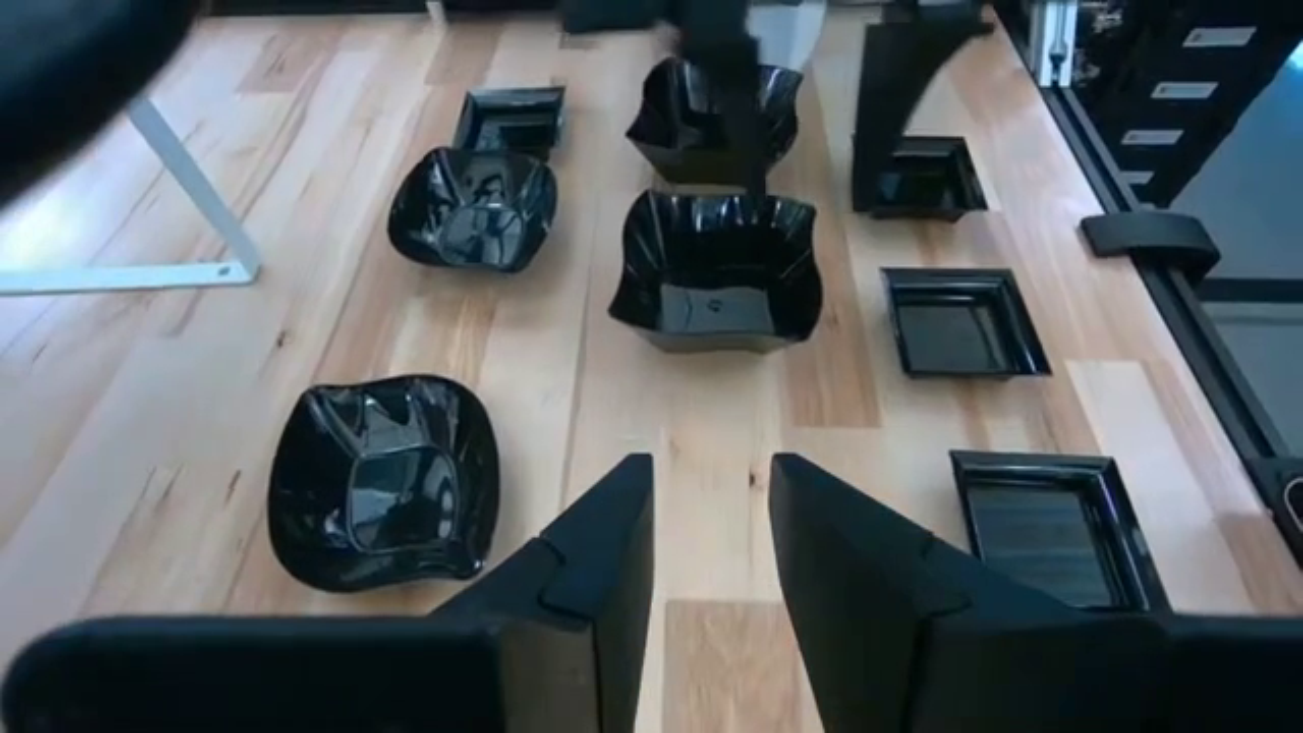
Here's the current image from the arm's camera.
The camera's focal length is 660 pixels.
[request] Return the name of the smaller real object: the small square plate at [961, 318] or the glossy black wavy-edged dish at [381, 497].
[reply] small square plate
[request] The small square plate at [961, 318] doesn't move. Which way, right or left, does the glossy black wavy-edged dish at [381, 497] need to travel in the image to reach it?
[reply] right
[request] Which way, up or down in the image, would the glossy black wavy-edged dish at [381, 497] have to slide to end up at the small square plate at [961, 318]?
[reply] up
